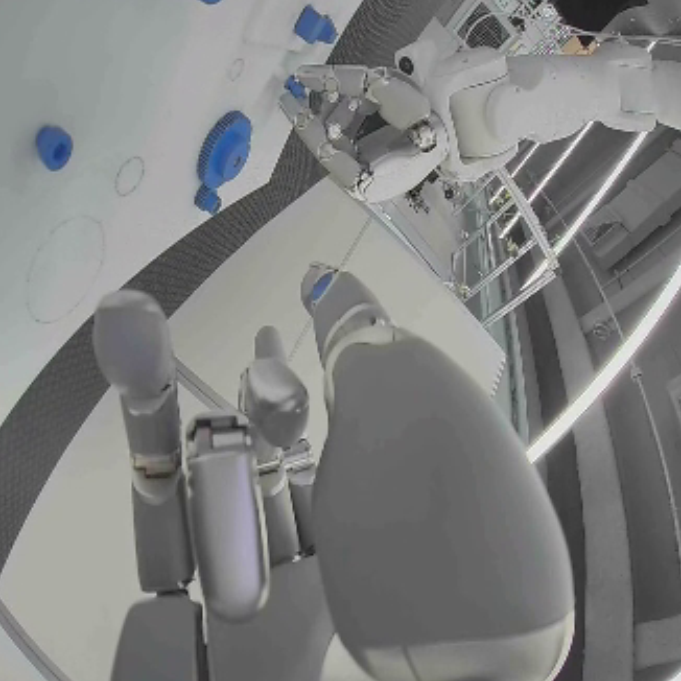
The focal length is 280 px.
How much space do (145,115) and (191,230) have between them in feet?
0.527

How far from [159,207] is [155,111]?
8.1 cm

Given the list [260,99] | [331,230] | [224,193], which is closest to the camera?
[260,99]

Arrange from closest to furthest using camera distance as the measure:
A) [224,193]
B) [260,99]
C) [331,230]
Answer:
[260,99], [224,193], [331,230]

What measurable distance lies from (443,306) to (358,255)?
14.70 inches

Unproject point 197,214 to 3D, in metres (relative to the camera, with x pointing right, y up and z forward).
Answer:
(-0.149, 0.109, 0.267)

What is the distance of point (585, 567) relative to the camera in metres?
0.976

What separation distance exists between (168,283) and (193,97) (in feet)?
0.646

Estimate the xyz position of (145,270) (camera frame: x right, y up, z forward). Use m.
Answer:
(-0.190, 0.060, 0.237)

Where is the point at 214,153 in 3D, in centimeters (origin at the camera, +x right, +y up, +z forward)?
(-10.6, 12.9, 21.0)

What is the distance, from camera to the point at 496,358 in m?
1.123

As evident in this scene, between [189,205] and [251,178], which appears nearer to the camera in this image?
[189,205]

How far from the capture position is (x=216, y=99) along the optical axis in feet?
0.579

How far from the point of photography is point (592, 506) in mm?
1098

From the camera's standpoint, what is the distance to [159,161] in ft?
0.546

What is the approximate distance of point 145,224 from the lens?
7.61 inches

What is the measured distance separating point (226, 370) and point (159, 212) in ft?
2.445

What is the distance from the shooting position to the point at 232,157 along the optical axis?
229mm

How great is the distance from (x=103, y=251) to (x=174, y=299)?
0.642 ft

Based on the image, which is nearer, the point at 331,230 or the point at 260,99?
the point at 260,99

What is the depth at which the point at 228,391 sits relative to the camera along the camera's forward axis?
2.928 feet

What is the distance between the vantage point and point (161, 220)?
0.213 meters

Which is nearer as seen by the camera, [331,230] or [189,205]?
[189,205]
